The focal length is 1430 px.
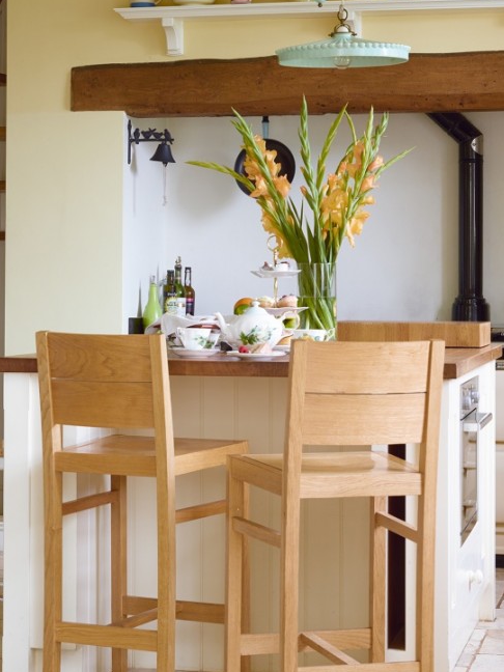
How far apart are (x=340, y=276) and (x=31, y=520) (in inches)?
122

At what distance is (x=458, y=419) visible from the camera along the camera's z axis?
3.99m

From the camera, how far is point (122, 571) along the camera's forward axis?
4053mm

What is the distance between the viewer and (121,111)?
6.14 m

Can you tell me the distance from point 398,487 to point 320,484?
20 cm

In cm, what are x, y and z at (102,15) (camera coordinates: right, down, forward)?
(-65, -140, 616)

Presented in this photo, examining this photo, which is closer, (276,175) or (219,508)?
(219,508)

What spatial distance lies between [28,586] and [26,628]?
0.12 metres

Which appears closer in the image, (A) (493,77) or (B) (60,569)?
(B) (60,569)

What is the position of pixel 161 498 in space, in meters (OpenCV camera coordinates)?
(-0.23, 0.41, 3.60)

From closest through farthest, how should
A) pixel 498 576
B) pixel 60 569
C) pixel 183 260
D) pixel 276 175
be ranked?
pixel 60 569, pixel 276 175, pixel 498 576, pixel 183 260

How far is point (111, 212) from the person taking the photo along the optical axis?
6159 mm

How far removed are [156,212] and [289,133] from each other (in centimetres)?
74

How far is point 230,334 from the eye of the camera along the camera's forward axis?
4233mm

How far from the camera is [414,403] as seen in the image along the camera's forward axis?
3442 mm

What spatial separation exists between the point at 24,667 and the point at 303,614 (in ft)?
2.62

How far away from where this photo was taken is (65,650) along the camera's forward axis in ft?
13.1

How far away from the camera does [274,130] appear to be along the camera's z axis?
6.79 m

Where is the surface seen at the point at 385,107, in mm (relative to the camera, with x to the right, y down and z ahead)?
(572, -981, 6099)

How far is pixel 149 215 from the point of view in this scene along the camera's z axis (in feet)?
21.7

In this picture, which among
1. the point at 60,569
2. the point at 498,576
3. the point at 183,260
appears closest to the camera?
the point at 60,569

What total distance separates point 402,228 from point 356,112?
26.6 inches
